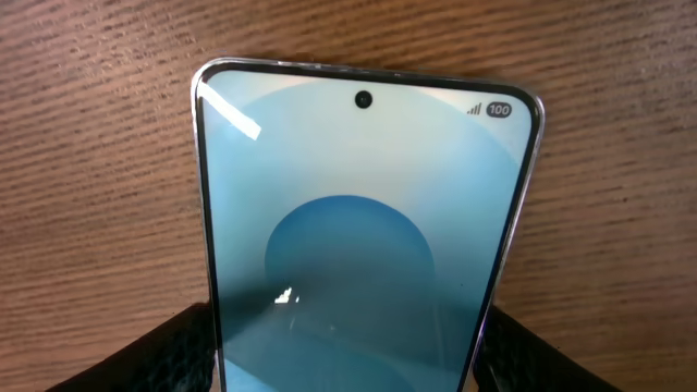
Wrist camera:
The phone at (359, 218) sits 3.3 cm from the gripper's fingertips.
